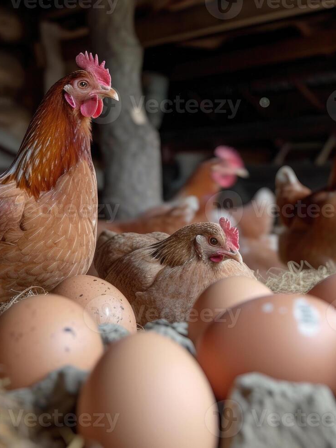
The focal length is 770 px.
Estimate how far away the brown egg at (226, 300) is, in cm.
32.7
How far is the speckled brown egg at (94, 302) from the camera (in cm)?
37.2
